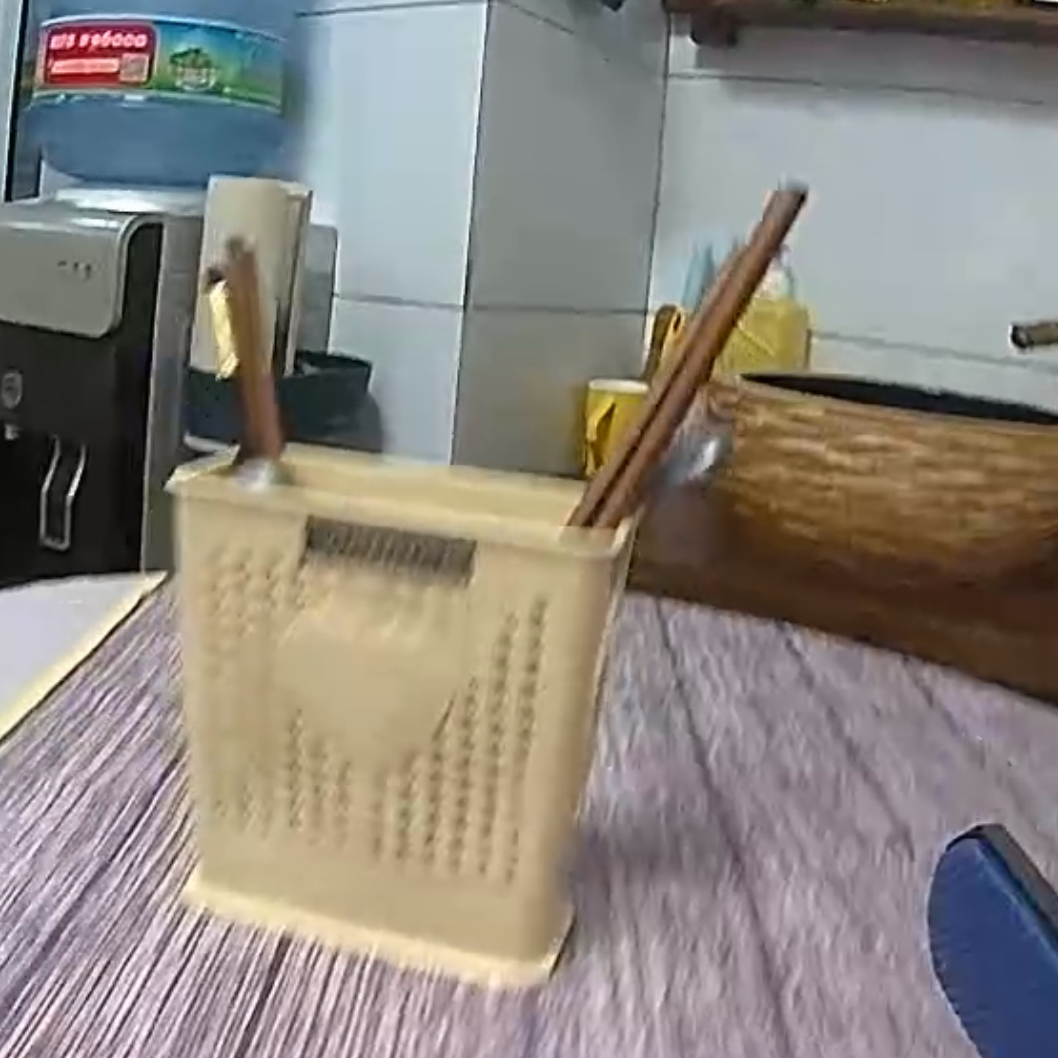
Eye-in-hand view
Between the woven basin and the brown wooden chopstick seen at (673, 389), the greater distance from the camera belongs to the woven basin.
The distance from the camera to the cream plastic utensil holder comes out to 35 centimetres.
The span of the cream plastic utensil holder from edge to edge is 13 centimetres.
